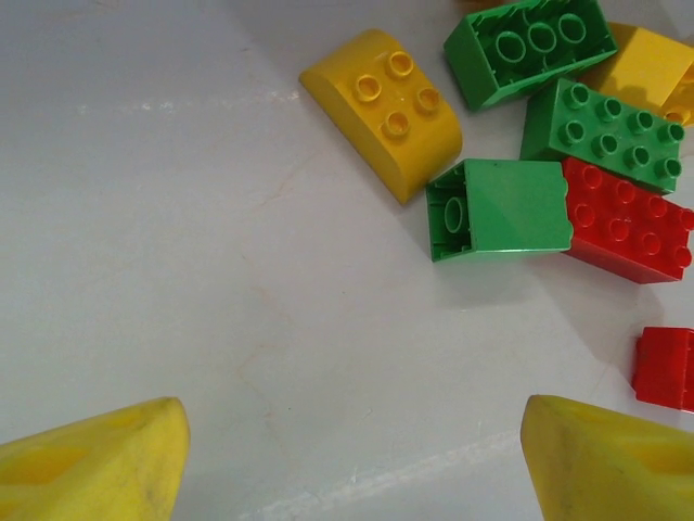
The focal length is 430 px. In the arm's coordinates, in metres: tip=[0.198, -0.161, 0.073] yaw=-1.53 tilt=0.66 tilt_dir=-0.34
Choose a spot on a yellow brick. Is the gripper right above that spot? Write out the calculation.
Yellow brick: at (382, 109)
Going straight down, the gripper lands at: (308, 385)
Gap right in the picture ≈ 0.022 m
Gap up in the picture ≈ 0.096 m
Picture right, in the arm's axes = (cos(yaw), sin(yaw)) = (cos(-1.53), sin(-1.53)) = (0.041, -0.999)
Picture up, in the arm's axes = (-sin(yaw), cos(yaw)) = (0.999, 0.041)
Move = gap right · picture right + gap up · picture up = 0.022 · (0.041, -0.999) + 0.096 · (0.999, 0.041) = (0.097, -0.018) m
New position = tip + move = (0.198, -0.161) + (0.097, -0.018) = (0.295, -0.179) m
Distance to move = √(0.097² + (-0.018)²) = 0.099 m
Lined up (within 0.02 m)? 0.099 ≥ 0.02, so no
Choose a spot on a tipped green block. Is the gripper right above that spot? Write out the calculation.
Tipped green block: at (499, 206)
Going straight down, the gripper lands at: (308, 385)
Gap right in the picture ≈ 0.058 m
Gap up in the picture ≈ 0.060 m
Picture right, in the arm's axes = (cos(yaw), sin(yaw)) = (cos(-1.53), sin(-1.53)) = (0.041, -0.999)
Picture up, in the arm's axes = (-sin(yaw), cos(yaw)) = (0.999, 0.041)
Move = gap right · picture right + gap up · picture up = 0.058 · (0.041, -0.999) + 0.060 · (0.999, 0.041) = (0.062, -0.055) m
New position = tip + move = (0.198, -0.161) + (0.062, -0.055) = (0.260, -0.216) m
Distance to move = √(0.062² + (-0.055)²) = 0.083 m
Lined up (within 0.02 m)? 0.083 ≥ 0.02, so no
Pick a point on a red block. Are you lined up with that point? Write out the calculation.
Red block: at (629, 223)
Going straight down, the gripper lands at: (308, 385)
Gap right in the picture ≈ 0.126 m
Gap up in the picture ≈ 0.060 m
Picture right, in the arm's axes = (cos(yaw), sin(yaw)) = (cos(-1.53), sin(-1.53)) = (0.041, -0.999)
Picture up, in the arm's axes = (-sin(yaw), cos(yaw)) = (0.999, 0.041)
Move = gap right · picture right + gap up · picture up = 0.126 · (0.041, -0.999) + 0.060 · (0.999, 0.041) = (0.065, -0.123) m
New position = tip + move = (0.198, -0.161) + (0.065, -0.123) = (0.263, -0.284) m
Distance to move = √(0.065² + (-0.123)²) = 0.139 m
Lined up (within 0.02 m)? 0.139 ≥ 0.02, so no
